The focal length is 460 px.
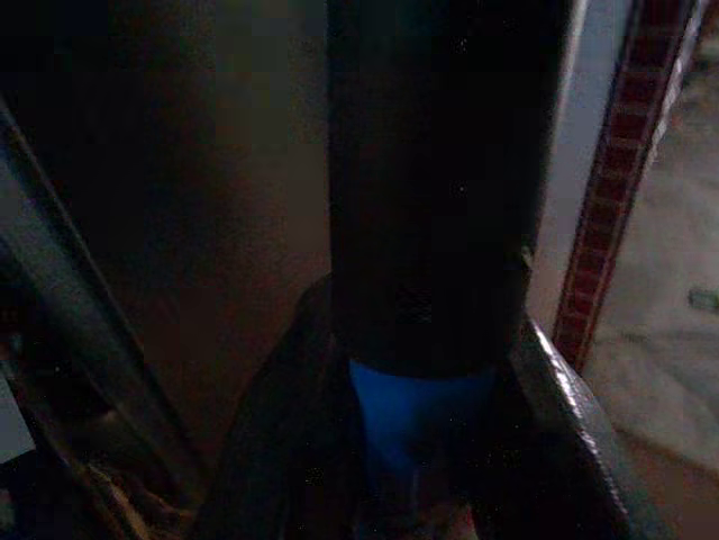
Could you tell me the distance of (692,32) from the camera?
58.2 cm

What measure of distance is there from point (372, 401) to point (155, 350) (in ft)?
1.55

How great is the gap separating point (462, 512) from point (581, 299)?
0.88 m

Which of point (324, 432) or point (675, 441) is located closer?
point (324, 432)

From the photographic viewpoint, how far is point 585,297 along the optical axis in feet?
2.79

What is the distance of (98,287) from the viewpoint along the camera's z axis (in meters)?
0.42

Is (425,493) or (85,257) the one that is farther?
(85,257)

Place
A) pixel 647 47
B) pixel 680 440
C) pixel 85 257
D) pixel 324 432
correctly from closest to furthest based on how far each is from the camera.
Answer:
pixel 324 432 → pixel 85 257 → pixel 647 47 → pixel 680 440

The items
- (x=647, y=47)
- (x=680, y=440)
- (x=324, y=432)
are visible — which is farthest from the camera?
(x=680, y=440)

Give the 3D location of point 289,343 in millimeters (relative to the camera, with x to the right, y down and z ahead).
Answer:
(-10, 12, 68)

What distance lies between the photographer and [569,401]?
62mm

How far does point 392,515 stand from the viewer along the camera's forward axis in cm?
6.9

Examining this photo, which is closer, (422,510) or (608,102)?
(422,510)

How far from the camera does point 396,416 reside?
62mm

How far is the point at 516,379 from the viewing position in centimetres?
6.2

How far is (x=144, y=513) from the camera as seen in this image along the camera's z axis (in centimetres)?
82.3

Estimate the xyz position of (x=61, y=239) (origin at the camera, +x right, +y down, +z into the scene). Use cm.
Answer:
(-25.2, -2.1, 38.8)

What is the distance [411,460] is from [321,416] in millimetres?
15

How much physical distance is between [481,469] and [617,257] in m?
0.83

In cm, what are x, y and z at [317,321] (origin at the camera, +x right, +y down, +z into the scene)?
(-0.6, 0.9, 7.0)

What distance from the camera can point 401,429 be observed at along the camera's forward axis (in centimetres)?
6.2

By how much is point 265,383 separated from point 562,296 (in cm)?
91.3

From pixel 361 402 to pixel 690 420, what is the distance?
1.20 meters
